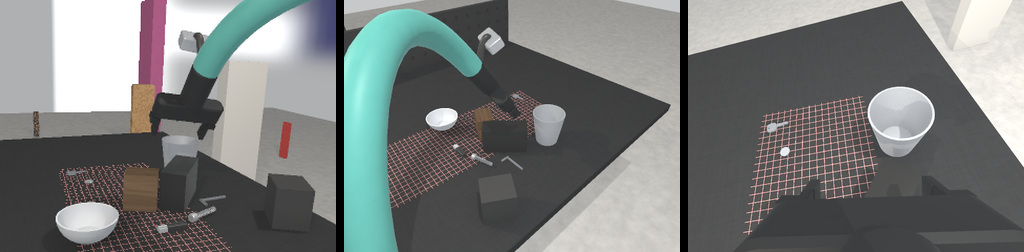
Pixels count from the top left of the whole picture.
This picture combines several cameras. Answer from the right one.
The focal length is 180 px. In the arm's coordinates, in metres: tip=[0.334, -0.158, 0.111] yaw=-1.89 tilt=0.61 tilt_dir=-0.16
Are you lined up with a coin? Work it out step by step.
Coin: pixel (784, 151)
Where the gripper would land if it went straight down: (874, 199)
Gap right in the image ≈ -0.164 m
Gap up in the image ≈ 0.103 m
Image right, in the arm's axes = (cos(yaw), sin(yaw)) = (cos(-1.89), sin(-1.89)) = (-0.314, -0.949)
Image up, in the arm's axes = (-sin(yaw), cos(yaw)) = (0.949, -0.314)
Move = gap right × image right + gap up × image up = -0.164 × (-0.314, -0.949) + 0.103 × (0.949, -0.314) = (0.149, 0.123) m
Target = tip + move = (0.334, -0.158) + (0.149, 0.123) = (0.483, -0.035) m
Distance to move = √(0.149² + 0.123²) = 0.193 m
Lined up (within 0.02 m)? 0.193 ≥ 0.02, so no
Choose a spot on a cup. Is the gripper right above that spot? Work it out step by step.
Cup: pixel (900, 119)
Where the gripper would land if it went straight down: (874, 199)
Gap right in the image ≈ 0.054 m
Gap up in the image ≈ 0.137 m
Image right, in the arm's axes = (cos(yaw), sin(yaw)) = (cos(-1.89), sin(-1.89)) = (-0.314, -0.949)
Image up, in the arm's axes = (-sin(yaw), cos(yaw)) = (0.949, -0.314)
Move = gap right × image right + gap up × image up = 0.054 × (-0.314, -0.949) + 0.137 × (0.949, -0.314) = (0.113, -0.094) m
Target = tip + move = (0.334, -0.158) + (0.113, -0.094) = (0.447, -0.252) m
Distance to move = √(0.113² + (-0.094)²) = 0.147 m
Lined up (within 0.02 m)? 0.147 ≥ 0.02, so no
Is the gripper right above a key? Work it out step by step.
Key: pixel (774, 126)
Where the gripper would land if it went straight down: (874, 199)
Gap right in the image ≈ -0.197 m
Gap up in the image ≈ 0.159 m
Image right, in the arm's axes = (cos(yaw), sin(yaw)) = (cos(-1.89), sin(-1.89)) = (-0.314, -0.949)
Image up, in the arm's axes = (-sin(yaw), cos(yaw)) = (0.949, -0.314)
Move = gap right × image right + gap up × image up = -0.197 × (-0.314, -0.949) + 0.159 × (0.949, -0.314) = (0.213, 0.137) m
Target = tip + move = (0.334, -0.158) + (0.213, 0.137) = (0.547, -0.021) m
Distance to move = √(0.213² + 0.137²) = 0.253 m
Lined up (within 0.02 m)? 0.253 ≥ 0.02, so no
